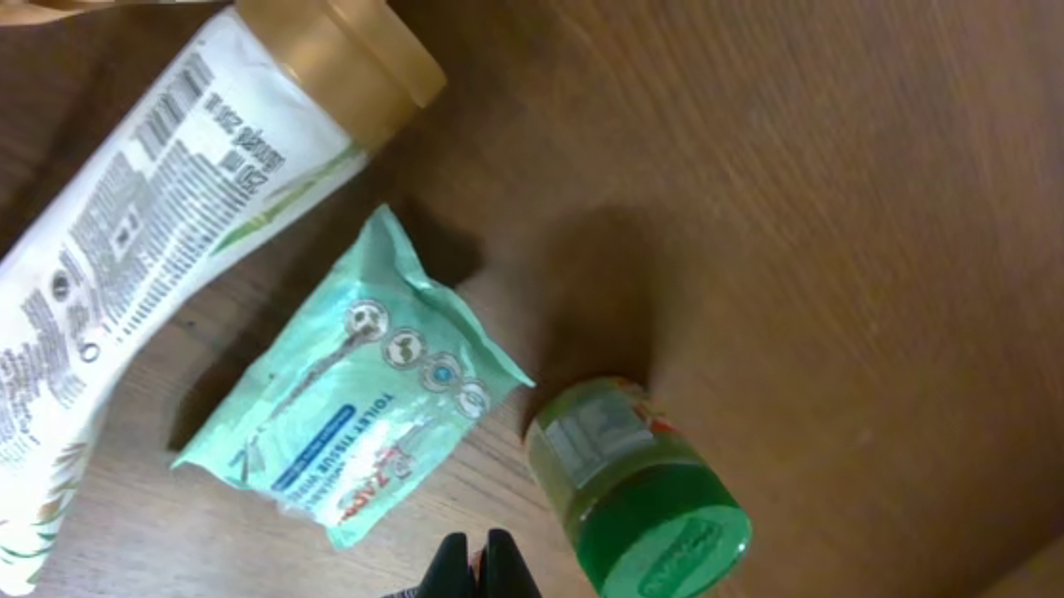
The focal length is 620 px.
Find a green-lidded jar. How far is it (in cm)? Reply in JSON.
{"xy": [638, 501], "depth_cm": 23.1}
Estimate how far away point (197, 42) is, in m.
0.143
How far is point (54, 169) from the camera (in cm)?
17.4
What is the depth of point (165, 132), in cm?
14.4
